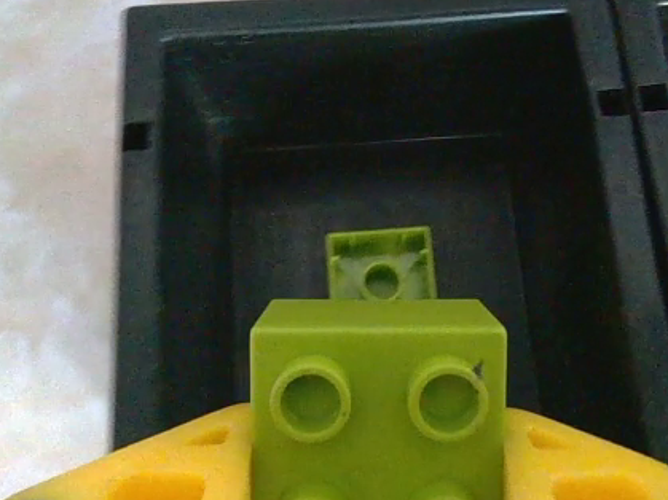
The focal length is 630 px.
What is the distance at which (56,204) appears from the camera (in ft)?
0.75

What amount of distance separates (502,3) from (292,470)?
0.406 feet

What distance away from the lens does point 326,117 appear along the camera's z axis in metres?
0.20

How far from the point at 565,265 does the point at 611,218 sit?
0.117 ft

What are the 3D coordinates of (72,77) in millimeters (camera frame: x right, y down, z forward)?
(-99, -66, 239)

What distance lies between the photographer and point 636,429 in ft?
0.44

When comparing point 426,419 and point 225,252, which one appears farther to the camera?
point 225,252

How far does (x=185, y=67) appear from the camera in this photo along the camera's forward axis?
0.531 feet

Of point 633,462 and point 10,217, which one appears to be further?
point 10,217

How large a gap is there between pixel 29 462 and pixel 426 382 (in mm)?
185

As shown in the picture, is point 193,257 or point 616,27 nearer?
point 616,27

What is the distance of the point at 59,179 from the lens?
23.1 centimetres

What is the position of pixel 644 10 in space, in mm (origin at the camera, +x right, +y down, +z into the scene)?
(77, -59, 146)

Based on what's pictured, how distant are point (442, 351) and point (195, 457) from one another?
1.25 inches

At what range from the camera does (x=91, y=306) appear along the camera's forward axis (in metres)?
0.22

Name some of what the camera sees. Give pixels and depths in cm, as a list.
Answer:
- four-stud lime brick [378,440]: 7.5 cm

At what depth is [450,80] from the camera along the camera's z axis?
0.18 m

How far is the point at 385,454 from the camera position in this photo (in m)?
0.07
